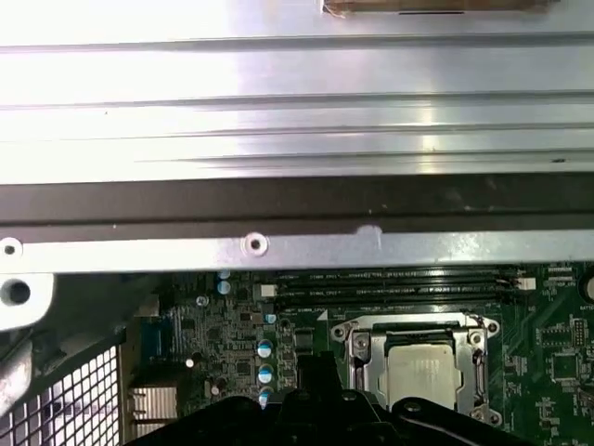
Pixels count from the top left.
- How far is the spot at pixel (363, 88) from me, looking through this camera (centimetres)? Digits only.
= 25.0
- Between the spot at pixel (545, 27) and the spot at pixel (352, 426), which is nearer the lens?
= spot at pixel (352, 426)
- What's the distance to the spot at pixel (368, 98) from the camera position (centimetres)? Digits only.
= 25.1
- Checking: how far is the spot at pixel (232, 52) from my camera right now (centimetres)? Digits only.
= 24.6
- What's the distance to the spot at pixel (335, 74) from the camera position (centimetres)? Digits only.
= 24.9
- Camera-to-spot at pixel (264, 134) range (centimetres)? Digits only.
= 25.0
- How far is the spot at pixel (352, 426) away from the spot at pixel (232, 52) (centimetres)? Digits only.
= 23.3
- Can you measure the spot at pixel (368, 98) to the spot at pixel (335, 74) (centimetres)? Digits only.
= 2.8
